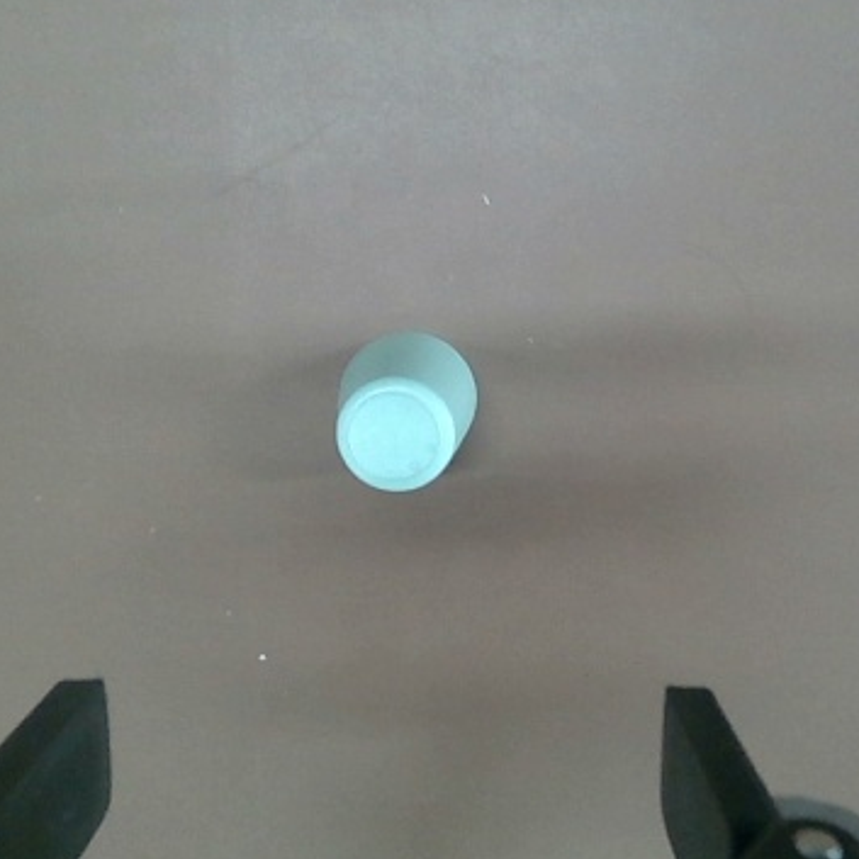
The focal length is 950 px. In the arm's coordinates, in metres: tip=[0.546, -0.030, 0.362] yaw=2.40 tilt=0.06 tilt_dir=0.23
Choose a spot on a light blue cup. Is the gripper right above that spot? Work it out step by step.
Light blue cup: pixel (407, 388)
Spot straight below the gripper: (450, 386)
Offset right in the image ≈ -0.019 m
Offset up in the image ≈ 0.004 m
Image right, in the arm's axes = (cos(yaw), sin(yaw)) = (cos(2.40), sin(2.40)) = (-0.737, 0.675)
Image up, in the arm's axes = (-sin(yaw), cos(yaw)) = (-0.675, -0.737)
Move = offset right × image right + offset up × image up = -0.019 × (-0.737, 0.675) + 0.004 × (-0.675, -0.737) = (0.011, -0.016) m
New position = tip + move = (0.546, -0.030) + (0.011, -0.016) = (0.557, -0.046) m
Distance to move = √(0.011² + (-0.016)²) = 0.019 m
Lined up (within 0.02 m)? 0.019 < 0.02, so yes
